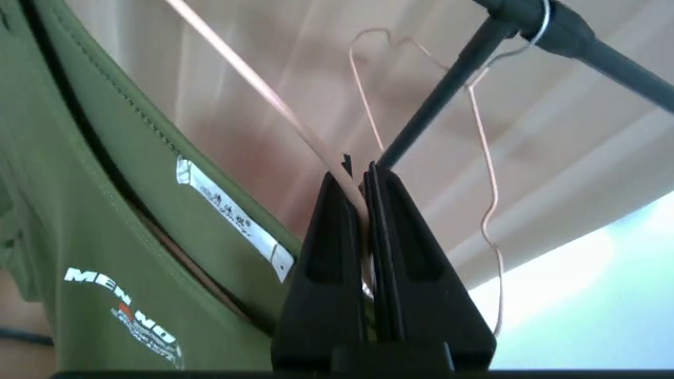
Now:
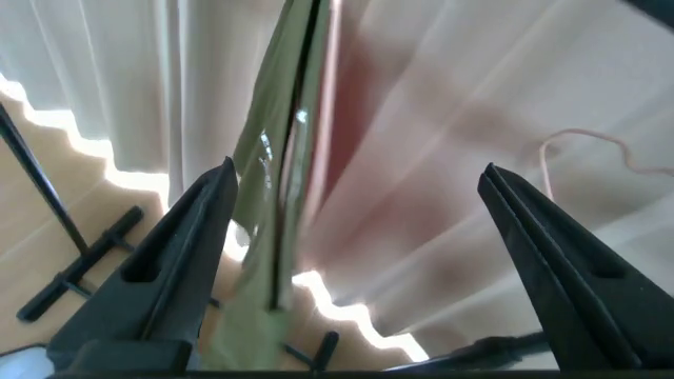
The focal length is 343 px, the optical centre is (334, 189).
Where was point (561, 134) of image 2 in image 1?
[362, 39]
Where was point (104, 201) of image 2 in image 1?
out of view
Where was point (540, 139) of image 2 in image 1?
[347, 47]
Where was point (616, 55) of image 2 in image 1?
out of view
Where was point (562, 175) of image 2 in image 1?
[375, 75]
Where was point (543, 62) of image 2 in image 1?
out of view
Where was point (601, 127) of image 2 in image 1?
[387, 28]
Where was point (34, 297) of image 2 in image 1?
out of view
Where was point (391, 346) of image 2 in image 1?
hidden
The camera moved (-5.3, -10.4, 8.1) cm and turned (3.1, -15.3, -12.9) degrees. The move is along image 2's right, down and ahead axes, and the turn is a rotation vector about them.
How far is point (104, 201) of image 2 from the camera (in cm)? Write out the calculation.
In image 1: out of view, so can't triangulate
Depth ≈ 96.5 cm
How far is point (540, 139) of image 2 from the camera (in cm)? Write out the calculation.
In image 1: (347, 47)
Lens distortion: small
Corrected for the turn = (347, 47) rotated by (-3.1, 15.3, 12.9) degrees = (471, 78)
Parallax in x = 471 - 540 = -69 px
Pixels from centre = 471 - 334 = 137 px
Depth = (focal length × move right - pixels from centre × move ahead) / parallax = (343 × (-5.3) - 137 × 8.1) / (-69) = (-1817.9 - 1109.7) / (-69) = -2927.6 / (-69) = 42.4 cm
